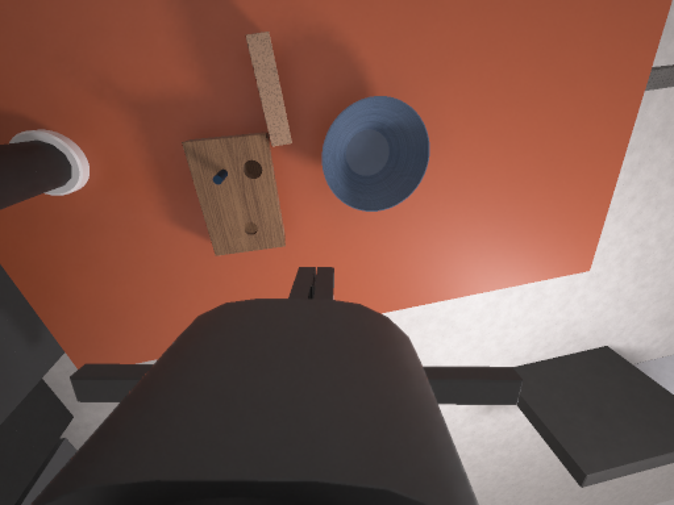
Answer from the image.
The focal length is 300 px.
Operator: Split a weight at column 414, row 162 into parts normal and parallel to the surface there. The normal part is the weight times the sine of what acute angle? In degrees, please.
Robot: 38
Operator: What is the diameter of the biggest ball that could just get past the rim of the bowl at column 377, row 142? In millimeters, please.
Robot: 165
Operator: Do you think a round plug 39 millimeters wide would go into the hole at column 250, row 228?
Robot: no
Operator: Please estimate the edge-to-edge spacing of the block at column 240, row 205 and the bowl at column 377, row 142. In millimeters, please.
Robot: 77
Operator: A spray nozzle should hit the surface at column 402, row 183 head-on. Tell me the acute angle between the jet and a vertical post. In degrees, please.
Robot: 52
